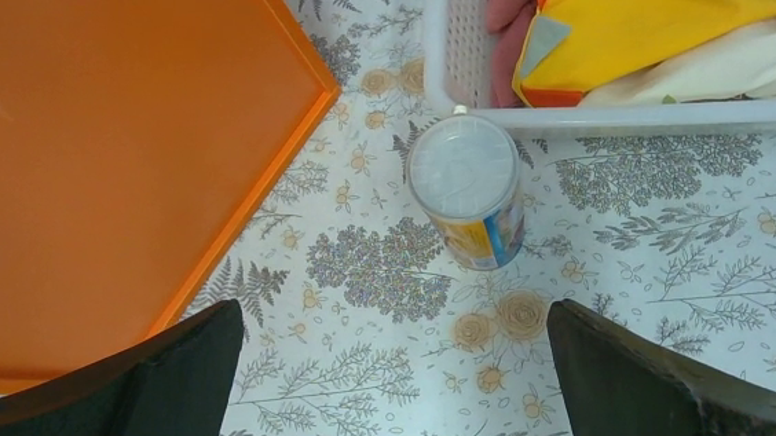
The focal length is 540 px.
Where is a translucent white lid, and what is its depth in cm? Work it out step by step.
Pixel: (462, 168)
Endpoints: (407, 166), (518, 166)
Apparent size = 518 - 407 = 111 px
True size ≈ 6.4 cm
Depth = focal length × true size / apparent size = 540 × 6.4 / 111 = 31.1 cm
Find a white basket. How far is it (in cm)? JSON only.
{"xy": [458, 43], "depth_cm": 40.5}
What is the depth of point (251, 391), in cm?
45.8
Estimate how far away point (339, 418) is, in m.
0.43
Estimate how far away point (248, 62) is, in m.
0.41
